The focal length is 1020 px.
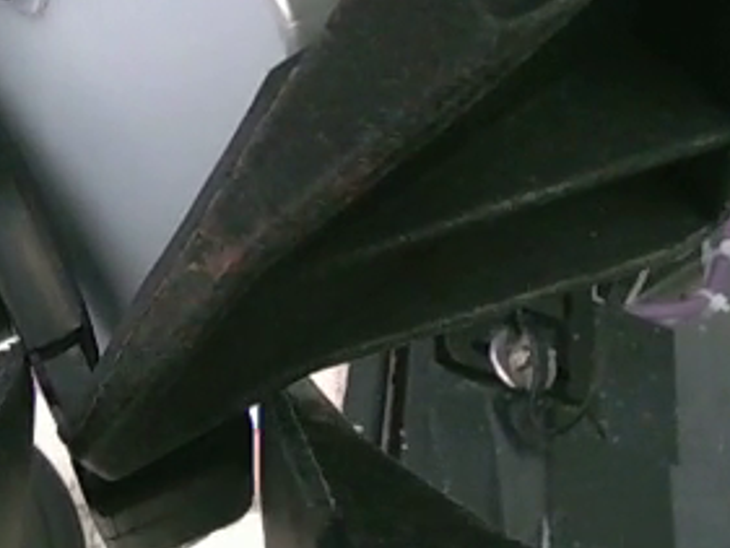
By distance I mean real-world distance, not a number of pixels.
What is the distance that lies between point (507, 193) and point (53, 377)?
6.8cm

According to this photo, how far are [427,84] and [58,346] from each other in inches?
3.10

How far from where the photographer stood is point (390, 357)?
1.368 feet

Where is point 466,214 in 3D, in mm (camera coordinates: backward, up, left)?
(-104, 6, -10)

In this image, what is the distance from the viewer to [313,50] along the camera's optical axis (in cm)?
8.5

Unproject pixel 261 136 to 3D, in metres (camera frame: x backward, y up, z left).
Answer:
(-0.090, 0.012, 0.009)

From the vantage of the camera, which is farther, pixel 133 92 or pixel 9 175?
pixel 9 175

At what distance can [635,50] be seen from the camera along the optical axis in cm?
10.8

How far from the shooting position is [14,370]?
0.430ft

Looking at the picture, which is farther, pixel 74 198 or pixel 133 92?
pixel 74 198

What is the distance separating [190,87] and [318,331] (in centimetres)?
3.2

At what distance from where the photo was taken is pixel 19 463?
12.5cm

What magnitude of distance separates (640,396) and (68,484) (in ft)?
0.827

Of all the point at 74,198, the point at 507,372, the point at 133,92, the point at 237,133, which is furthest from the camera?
the point at 507,372

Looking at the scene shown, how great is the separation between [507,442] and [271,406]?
0.311 m

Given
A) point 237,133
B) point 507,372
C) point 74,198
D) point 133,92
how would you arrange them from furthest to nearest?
point 507,372, point 74,198, point 133,92, point 237,133

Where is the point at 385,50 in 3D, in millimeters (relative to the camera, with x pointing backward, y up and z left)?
(-80, 17, -1)

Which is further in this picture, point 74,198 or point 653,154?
point 74,198

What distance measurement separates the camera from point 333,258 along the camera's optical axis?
0.337 feet

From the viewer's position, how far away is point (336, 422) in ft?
0.381

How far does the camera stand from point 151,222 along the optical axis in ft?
0.400

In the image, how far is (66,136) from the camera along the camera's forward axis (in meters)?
0.135

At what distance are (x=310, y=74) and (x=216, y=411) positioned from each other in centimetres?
4.9
